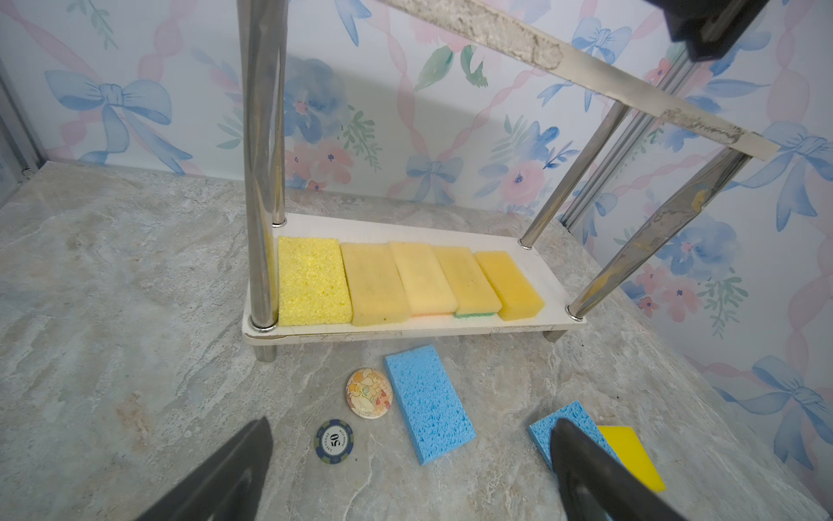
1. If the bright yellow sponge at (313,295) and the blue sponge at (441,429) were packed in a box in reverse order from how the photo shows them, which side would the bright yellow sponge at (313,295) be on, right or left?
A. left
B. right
B.
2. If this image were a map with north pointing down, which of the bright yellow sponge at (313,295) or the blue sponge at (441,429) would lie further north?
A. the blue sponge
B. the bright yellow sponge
A.
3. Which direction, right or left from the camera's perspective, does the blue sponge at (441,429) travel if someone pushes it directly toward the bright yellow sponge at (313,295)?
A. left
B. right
A.
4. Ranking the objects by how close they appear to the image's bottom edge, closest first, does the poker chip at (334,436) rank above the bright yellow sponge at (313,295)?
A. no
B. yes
B.
